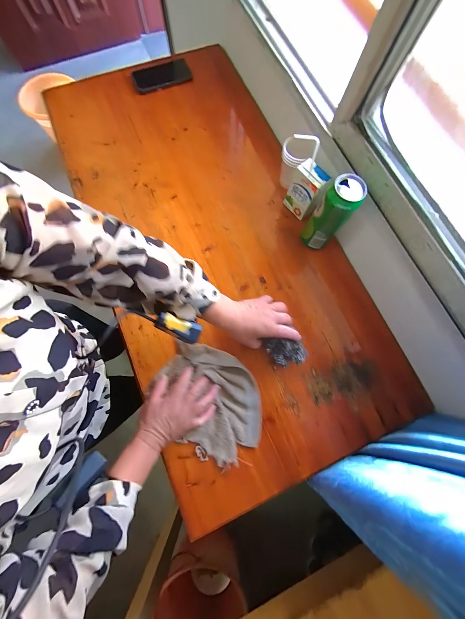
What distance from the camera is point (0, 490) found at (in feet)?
0.576

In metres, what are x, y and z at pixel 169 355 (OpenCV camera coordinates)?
(-0.135, 0.098, 0.482)

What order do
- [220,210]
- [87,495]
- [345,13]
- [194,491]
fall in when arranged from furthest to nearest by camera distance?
[345,13]
[220,210]
[194,491]
[87,495]

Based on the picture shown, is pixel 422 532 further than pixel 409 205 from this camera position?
No

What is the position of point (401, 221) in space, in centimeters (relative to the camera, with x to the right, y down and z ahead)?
(29.7, -15.4, 39.7)

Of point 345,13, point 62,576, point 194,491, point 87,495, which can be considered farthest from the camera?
point 345,13

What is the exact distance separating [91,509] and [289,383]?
1.217 ft

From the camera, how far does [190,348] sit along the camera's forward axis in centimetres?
46.3

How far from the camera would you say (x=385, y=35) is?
317 millimetres

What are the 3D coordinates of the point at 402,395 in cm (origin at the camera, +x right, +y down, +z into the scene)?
(34.4, 17.4, 45.8)

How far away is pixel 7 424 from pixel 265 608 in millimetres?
609

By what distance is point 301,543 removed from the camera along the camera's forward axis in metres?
0.990

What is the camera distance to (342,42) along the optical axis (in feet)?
2.960

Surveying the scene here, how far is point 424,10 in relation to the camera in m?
0.291

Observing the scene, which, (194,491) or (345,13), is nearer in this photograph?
(194,491)

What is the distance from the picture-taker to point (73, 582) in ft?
0.795

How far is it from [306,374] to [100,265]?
1.390 ft

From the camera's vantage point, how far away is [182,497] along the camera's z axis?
16.35 inches

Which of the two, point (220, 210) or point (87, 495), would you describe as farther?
point (220, 210)

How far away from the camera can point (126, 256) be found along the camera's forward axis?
0.855 feet

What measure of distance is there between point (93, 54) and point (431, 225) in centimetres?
245.3

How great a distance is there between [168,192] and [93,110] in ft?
1.074

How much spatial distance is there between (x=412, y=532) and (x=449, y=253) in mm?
373
